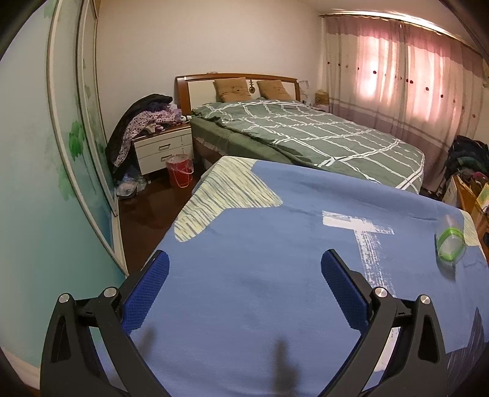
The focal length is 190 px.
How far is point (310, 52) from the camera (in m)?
2.299
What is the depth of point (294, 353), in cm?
10.5
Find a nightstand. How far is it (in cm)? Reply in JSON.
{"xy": [163, 148], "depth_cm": 160.1}
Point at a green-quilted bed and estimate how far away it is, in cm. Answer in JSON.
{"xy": [306, 134], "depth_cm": 119.5}
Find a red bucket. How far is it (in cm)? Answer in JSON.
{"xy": [180, 169], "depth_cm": 156.1}
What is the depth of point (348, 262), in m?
0.172
